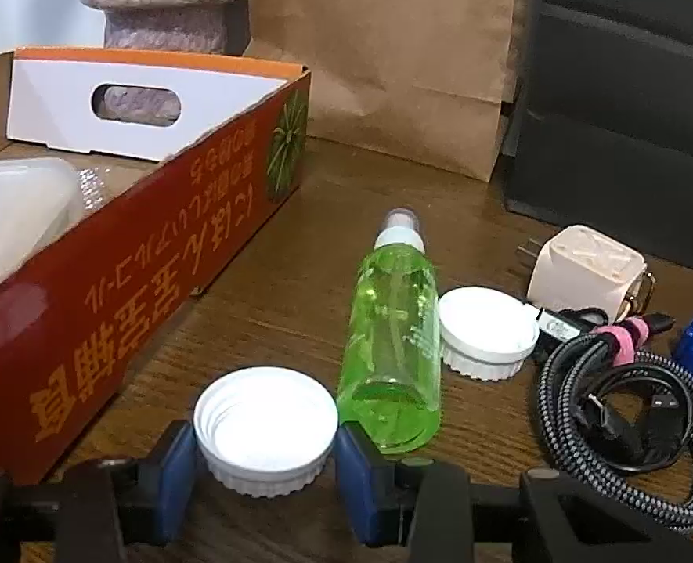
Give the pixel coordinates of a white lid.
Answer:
(265, 430)

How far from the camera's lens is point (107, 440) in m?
0.169

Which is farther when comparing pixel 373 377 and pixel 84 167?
pixel 84 167

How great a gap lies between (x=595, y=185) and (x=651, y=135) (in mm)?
47

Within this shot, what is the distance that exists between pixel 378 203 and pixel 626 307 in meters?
0.158

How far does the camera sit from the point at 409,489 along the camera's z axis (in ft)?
0.324

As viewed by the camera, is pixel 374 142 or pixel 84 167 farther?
pixel 374 142

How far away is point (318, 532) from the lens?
152 mm

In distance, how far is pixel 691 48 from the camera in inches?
10.51

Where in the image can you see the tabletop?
(234, 312)

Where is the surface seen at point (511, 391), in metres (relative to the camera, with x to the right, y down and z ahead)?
(0.063, 0.041, 0.210)

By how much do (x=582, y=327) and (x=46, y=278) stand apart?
0.197 m

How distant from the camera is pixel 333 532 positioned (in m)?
0.152

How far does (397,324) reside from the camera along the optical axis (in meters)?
0.185

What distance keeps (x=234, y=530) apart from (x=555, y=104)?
0.918 ft

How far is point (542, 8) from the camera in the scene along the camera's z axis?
0.289 m

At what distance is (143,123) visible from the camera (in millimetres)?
347

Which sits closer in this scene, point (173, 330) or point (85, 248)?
point (85, 248)

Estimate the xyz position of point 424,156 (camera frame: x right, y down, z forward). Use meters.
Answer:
(0.054, -0.086, 0.393)
